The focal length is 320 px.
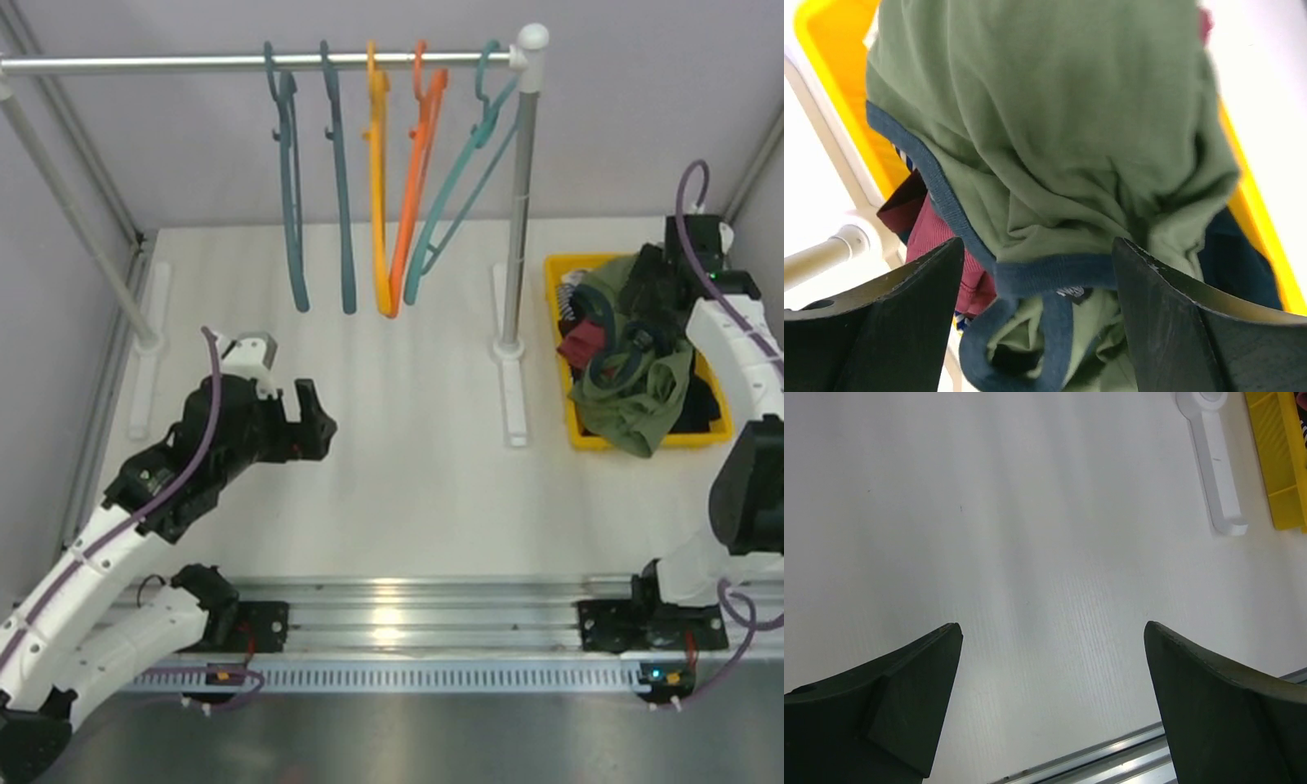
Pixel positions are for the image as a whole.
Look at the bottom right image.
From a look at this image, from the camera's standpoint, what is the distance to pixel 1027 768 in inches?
12.70

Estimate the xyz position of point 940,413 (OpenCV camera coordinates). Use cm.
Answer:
(-11.3, -17.9, 32.3)

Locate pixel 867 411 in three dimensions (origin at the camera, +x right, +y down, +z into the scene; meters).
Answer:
(-0.175, -0.170, 0.304)

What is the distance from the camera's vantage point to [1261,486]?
17.26 inches

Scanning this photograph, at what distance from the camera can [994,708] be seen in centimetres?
31.8

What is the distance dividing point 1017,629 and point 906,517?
154 mm

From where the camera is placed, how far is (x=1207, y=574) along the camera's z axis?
40.1cm

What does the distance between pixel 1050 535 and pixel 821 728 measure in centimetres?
30.2

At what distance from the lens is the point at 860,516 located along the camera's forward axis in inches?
11.67

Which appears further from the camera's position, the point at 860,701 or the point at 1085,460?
the point at 1085,460

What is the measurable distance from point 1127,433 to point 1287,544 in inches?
10.92

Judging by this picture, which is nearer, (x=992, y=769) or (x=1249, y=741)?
(x=1249, y=741)

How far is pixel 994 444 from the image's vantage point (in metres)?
0.337

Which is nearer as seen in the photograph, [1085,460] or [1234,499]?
[1085,460]

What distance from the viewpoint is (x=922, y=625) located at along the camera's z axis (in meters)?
0.305

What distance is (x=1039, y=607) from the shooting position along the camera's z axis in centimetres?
33.8

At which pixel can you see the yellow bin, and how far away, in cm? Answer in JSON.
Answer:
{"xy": [1278, 449], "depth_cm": 40.8}

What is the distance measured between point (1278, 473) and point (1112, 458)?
231mm
